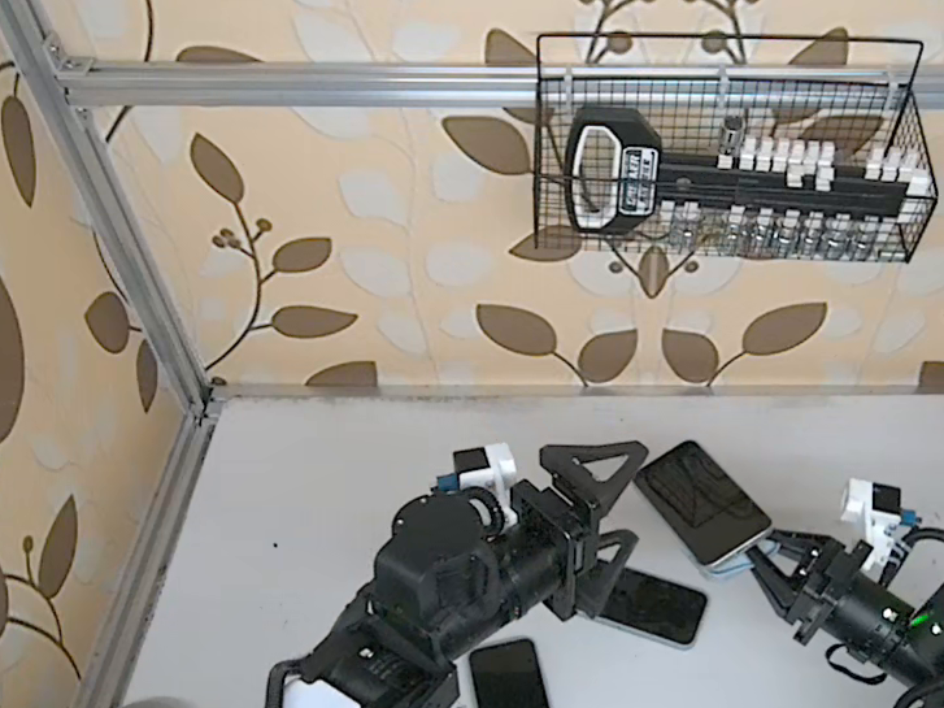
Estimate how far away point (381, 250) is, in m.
1.10
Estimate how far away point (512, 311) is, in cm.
117.0
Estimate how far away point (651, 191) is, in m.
0.86
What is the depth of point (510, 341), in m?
1.21
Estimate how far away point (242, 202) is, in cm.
105.8
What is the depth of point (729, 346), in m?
1.21
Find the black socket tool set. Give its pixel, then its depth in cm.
(749, 195), 85.0 cm
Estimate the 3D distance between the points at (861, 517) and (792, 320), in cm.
44.0
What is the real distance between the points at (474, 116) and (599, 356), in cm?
34.8
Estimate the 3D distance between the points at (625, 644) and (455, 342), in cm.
45.6
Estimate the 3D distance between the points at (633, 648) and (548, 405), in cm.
37.9
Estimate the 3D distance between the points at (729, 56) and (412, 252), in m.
0.41
